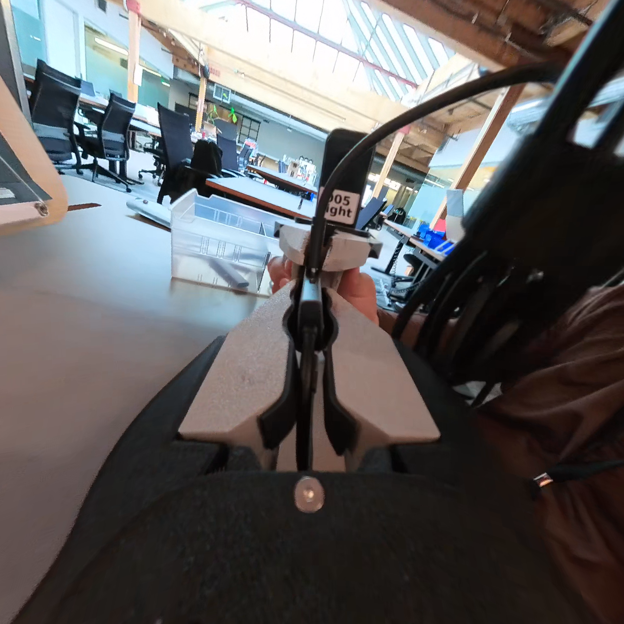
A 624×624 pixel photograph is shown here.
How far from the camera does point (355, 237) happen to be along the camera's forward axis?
0.18 m

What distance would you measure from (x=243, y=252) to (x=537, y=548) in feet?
1.32

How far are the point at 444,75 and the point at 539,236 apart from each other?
675.0 centimetres

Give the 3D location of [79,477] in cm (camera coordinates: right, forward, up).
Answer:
(-14.2, 16.0, -10.1)

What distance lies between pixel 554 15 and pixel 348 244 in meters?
5.05

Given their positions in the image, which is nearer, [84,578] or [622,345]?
[84,578]

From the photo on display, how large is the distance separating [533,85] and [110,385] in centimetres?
563.9

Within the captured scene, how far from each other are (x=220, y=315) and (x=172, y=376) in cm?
12.5

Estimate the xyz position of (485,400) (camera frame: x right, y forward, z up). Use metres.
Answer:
(0.281, 0.424, -0.143)

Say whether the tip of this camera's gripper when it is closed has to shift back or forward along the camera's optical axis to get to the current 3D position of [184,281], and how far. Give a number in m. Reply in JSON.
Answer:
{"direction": "forward", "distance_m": 0.253}

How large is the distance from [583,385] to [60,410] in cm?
51.3

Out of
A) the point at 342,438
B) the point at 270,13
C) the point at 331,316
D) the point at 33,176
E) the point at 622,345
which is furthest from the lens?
the point at 270,13

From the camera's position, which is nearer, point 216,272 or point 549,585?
point 549,585

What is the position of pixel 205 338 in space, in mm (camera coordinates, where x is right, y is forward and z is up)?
(-126, 309, -31)

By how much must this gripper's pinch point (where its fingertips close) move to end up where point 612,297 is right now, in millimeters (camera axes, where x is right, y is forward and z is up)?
(358, 159, 2)

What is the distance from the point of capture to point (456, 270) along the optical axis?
0.10m

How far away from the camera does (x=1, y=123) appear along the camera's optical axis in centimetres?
24.7

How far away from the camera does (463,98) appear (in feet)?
0.32

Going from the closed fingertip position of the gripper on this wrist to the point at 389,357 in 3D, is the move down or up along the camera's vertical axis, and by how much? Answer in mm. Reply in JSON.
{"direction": "down", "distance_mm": 30}

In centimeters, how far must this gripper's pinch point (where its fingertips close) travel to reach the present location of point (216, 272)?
30.2

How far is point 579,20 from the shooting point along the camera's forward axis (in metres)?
2.61

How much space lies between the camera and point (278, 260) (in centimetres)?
22.5

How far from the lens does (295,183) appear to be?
8.732ft

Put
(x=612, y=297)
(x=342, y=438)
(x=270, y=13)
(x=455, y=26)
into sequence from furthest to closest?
(x=270, y=13) > (x=455, y=26) > (x=612, y=297) > (x=342, y=438)

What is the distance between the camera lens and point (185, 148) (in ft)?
6.70

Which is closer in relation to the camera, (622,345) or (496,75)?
(496,75)

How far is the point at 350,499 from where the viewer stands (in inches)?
1.93
